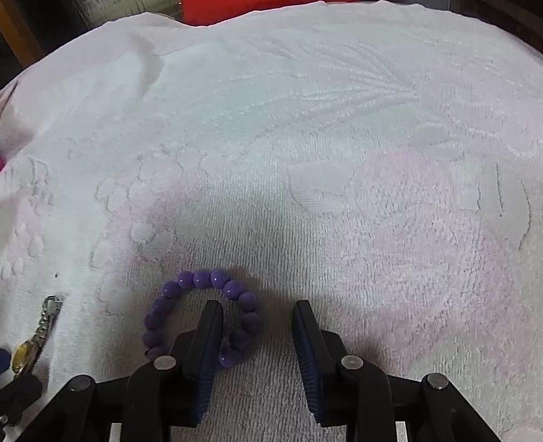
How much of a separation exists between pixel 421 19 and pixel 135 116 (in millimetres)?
411

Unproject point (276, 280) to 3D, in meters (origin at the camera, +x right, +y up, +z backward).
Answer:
(0.002, -0.027, -0.132)

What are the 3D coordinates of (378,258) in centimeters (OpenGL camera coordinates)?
(5.0, -1.7, -12.7)

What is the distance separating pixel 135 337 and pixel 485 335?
0.171 meters

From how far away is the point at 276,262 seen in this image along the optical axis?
13.6cm

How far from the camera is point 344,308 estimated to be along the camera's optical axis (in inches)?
4.66

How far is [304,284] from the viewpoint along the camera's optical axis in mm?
128

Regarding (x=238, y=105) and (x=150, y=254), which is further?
(x=238, y=105)

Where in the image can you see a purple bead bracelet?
(202,316)

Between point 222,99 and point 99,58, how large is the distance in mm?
320

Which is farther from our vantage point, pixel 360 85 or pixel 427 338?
pixel 360 85

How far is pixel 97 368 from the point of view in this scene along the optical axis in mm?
120

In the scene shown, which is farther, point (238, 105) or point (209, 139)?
point (238, 105)

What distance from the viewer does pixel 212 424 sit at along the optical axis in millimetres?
98

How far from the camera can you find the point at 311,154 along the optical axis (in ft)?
0.539

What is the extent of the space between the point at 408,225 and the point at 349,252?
34mm

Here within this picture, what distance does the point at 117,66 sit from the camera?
1.111ft

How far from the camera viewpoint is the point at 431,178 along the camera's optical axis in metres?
0.143
